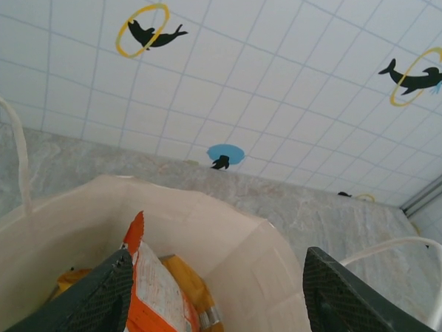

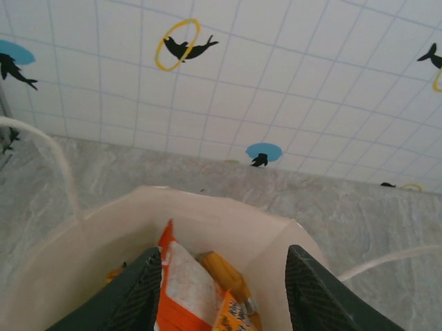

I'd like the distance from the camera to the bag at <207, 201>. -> ~23.9 centimetres.
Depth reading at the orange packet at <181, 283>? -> ~21.7 centimetres.
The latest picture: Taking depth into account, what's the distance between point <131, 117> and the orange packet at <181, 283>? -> ~43.9 centimetres.
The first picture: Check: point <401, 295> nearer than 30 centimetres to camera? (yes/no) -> No.
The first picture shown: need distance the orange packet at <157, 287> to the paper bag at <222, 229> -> ~7.2 centimetres.
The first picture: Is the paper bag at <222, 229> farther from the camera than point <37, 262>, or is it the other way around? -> The paper bag at <222, 229>.
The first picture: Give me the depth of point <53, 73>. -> ~48.4 centimetres.
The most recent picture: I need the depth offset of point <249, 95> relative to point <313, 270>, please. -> ~47.6 centimetres.
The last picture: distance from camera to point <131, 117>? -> ~57.5 centimetres.
